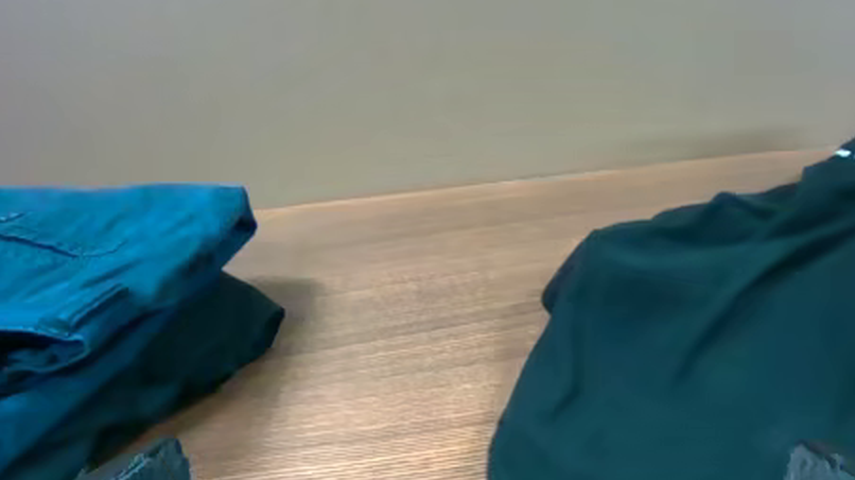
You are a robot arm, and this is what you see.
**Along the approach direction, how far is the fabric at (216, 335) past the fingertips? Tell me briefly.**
Approximately 0.228 m.

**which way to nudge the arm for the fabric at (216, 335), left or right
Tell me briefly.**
Pretty sure it's left.

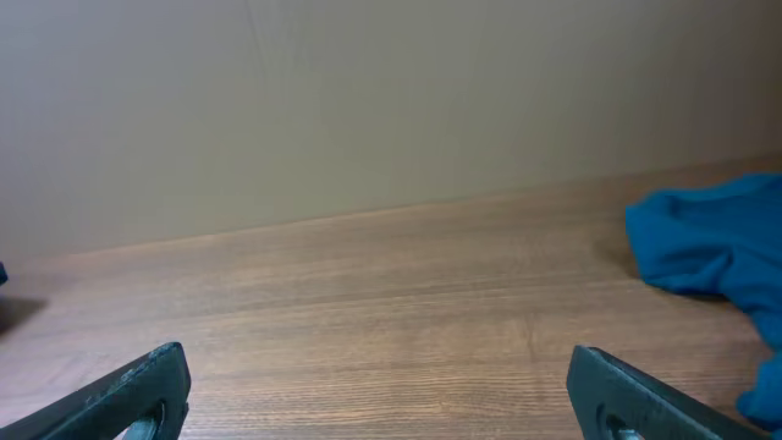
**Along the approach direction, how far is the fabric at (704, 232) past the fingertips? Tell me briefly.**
Approximately 0.239 m.

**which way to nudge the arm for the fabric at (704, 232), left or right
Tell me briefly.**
Pretty sure it's right.

